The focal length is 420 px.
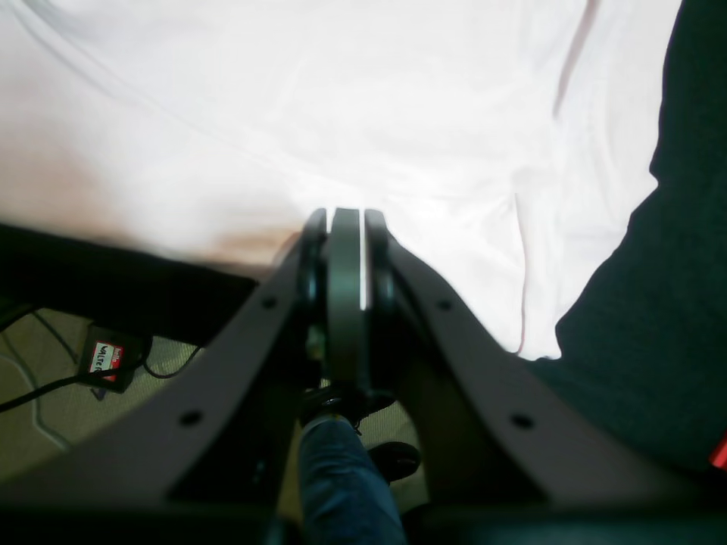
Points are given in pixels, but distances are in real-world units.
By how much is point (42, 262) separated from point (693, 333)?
11.94 inches

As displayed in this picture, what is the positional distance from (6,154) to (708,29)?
28.0 cm

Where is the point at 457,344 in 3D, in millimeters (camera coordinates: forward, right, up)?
(73, 16, -13)

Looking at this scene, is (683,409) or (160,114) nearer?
(160,114)

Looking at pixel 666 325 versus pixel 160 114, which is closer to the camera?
pixel 160 114

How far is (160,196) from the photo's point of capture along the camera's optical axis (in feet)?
0.498

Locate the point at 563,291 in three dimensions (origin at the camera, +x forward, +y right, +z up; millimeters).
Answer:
(194, 92, -9)

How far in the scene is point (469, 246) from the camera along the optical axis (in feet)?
0.594

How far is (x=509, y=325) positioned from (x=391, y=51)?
12.6cm

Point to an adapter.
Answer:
(104, 356)

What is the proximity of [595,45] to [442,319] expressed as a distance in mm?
157

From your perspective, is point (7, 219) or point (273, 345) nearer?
point (273, 345)

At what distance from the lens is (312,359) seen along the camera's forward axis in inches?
3.87

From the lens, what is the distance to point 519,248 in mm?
185

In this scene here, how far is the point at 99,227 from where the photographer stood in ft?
0.494

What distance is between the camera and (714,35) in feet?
0.589

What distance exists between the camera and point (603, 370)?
0.709 ft

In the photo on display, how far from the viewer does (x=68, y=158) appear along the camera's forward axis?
143 millimetres
